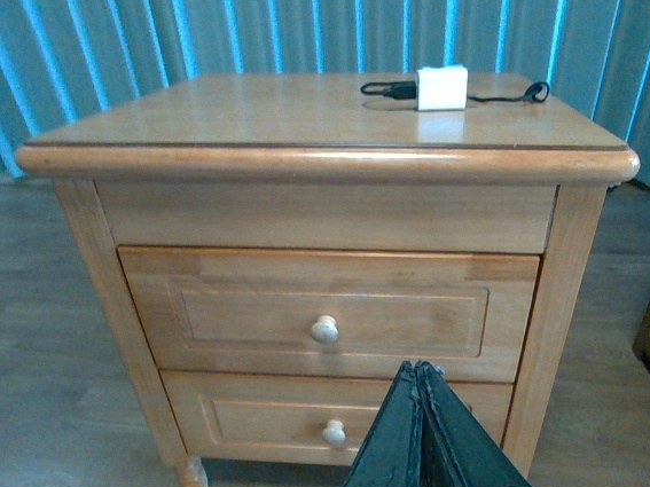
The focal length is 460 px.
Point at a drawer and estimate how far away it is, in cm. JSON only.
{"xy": [218, 309], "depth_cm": 43.3}
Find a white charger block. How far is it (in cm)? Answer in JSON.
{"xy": [441, 86], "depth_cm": 43.1}
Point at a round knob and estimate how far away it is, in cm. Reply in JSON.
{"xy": [325, 332], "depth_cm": 41.2}
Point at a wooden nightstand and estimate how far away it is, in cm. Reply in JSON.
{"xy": [291, 236], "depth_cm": 39.0}
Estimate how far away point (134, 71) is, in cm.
143.6
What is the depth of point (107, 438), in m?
0.713
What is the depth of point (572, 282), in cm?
39.5
